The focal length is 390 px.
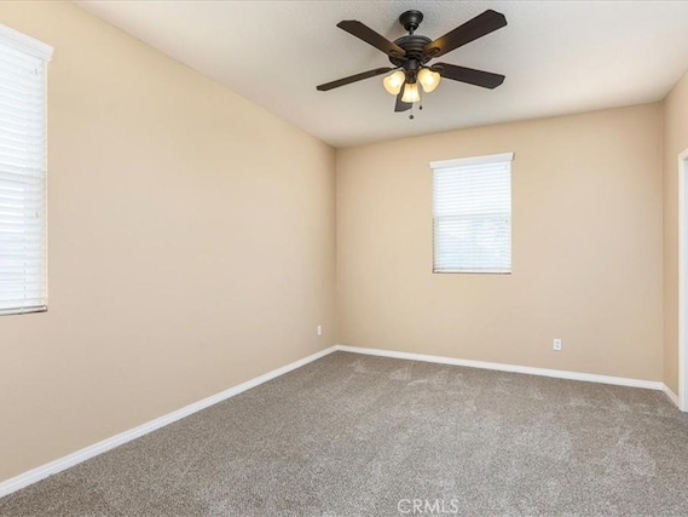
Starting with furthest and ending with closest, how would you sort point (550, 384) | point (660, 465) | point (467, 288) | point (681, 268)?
point (467, 288)
point (550, 384)
point (681, 268)
point (660, 465)

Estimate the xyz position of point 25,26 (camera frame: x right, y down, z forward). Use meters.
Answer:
(-1.74, -1.27, 2.15)

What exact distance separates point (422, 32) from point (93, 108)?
2158 mm

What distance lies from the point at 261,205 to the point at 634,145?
3713 millimetres

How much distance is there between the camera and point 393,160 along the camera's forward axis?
4.90 metres

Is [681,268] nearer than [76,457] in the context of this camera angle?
No

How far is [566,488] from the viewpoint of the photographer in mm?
2059

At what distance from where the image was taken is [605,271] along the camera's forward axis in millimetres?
3836

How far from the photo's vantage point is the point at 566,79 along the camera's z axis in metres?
3.16

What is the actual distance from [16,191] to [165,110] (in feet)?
3.83

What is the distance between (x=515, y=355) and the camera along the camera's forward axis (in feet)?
13.8

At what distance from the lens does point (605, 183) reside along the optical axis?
3.82m

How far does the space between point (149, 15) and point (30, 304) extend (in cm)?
188

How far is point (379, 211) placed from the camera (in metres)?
5.00

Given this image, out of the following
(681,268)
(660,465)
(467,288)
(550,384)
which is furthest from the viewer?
(467,288)

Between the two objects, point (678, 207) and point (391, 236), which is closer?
point (678, 207)

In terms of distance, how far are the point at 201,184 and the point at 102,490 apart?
219 centimetres

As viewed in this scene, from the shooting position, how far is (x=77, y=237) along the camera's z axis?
2398 mm

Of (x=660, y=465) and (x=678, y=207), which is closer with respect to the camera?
(x=660, y=465)

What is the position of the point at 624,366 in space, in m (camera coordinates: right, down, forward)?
(2.78, 1.07, 3.77)

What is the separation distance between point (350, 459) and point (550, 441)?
1.38 m

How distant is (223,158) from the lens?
11.3ft

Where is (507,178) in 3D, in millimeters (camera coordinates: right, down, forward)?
(1822, -889, 4263)
